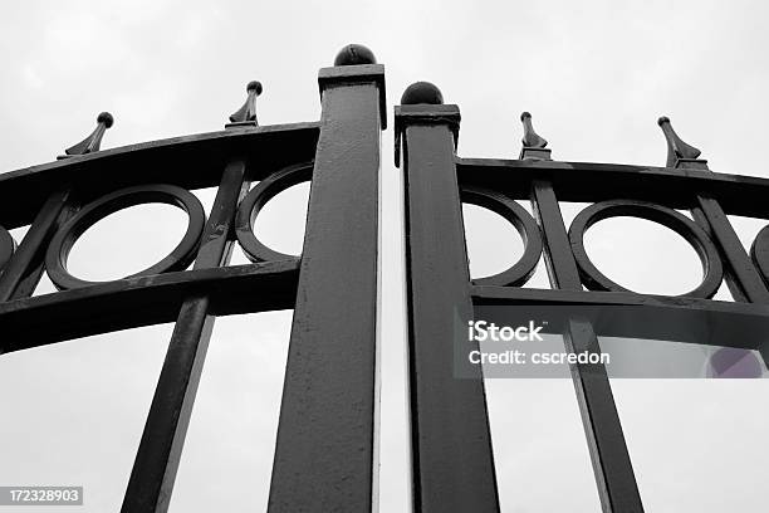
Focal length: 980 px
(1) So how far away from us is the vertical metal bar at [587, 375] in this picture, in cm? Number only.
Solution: 65.9
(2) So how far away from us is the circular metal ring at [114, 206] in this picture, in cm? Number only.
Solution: 79.2
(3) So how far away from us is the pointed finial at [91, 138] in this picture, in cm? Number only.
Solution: 85.2
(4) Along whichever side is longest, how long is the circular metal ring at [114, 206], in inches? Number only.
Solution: 5.0
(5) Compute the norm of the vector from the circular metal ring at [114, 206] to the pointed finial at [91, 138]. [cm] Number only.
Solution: 9.5
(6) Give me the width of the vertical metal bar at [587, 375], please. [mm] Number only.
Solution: 22
